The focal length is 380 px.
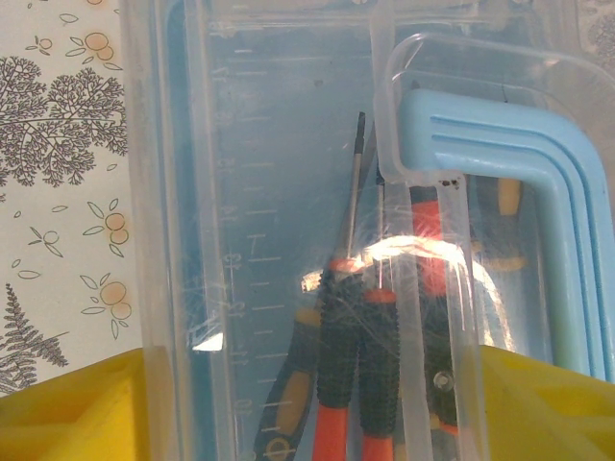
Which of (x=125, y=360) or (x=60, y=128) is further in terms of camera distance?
(x=60, y=128)

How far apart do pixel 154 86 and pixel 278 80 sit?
0.067m

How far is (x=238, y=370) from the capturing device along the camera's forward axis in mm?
183

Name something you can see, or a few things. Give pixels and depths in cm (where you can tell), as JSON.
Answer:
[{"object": "blue handle", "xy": [500, 163], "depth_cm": 9.7}, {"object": "clear lid", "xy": [423, 67]}, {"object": "screwdrivers", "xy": [363, 382]}]

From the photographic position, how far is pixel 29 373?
0.184m

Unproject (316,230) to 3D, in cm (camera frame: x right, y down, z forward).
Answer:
(0.3, 0.0, 20.0)

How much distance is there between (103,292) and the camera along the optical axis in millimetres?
192

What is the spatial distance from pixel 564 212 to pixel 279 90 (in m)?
0.158

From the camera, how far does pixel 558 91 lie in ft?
0.795

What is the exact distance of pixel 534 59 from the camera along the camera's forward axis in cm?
24.2

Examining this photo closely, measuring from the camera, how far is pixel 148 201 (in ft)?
0.643

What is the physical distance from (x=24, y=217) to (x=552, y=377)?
227 millimetres

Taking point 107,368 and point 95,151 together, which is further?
point 95,151

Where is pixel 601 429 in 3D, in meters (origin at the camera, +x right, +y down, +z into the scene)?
(0.046, 0.031, 0.059)

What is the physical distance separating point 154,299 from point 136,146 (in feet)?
0.266

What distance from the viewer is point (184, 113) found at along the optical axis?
0.664 ft

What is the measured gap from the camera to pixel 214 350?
0.184m
